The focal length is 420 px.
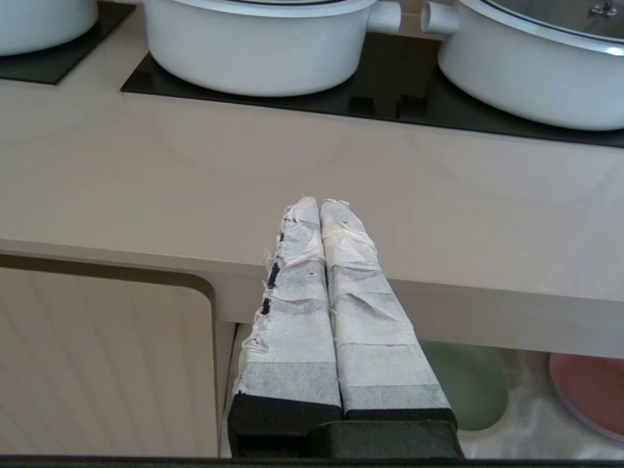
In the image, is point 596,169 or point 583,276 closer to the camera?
point 583,276

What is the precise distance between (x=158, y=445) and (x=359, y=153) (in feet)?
1.648

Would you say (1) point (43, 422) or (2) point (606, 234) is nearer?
(2) point (606, 234)

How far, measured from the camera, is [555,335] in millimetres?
410

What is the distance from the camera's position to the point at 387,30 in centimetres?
59.4

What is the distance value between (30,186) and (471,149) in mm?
480

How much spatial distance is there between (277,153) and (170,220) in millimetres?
153

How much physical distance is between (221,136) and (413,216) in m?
0.226

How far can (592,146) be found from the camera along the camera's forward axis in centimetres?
57.8

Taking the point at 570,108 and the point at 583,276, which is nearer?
the point at 583,276

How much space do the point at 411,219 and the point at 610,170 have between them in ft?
0.989

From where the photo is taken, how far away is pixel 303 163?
1.491 ft

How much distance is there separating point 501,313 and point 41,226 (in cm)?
39.9

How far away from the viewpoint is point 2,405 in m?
0.516

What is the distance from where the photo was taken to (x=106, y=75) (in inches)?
21.10

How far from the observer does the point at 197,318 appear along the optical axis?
376 millimetres

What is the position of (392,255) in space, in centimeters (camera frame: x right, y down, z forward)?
(6.9, 1.9, 37.0)

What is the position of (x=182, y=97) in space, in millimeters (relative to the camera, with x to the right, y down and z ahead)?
(-162, -171, 519)

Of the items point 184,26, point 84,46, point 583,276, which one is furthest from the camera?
point 84,46

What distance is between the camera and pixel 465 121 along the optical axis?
0.575 m

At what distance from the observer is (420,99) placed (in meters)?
0.606

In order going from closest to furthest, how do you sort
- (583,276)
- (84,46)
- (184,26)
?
(583,276), (184,26), (84,46)

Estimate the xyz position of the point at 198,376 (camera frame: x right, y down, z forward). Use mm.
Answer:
(-124, 155, 451)
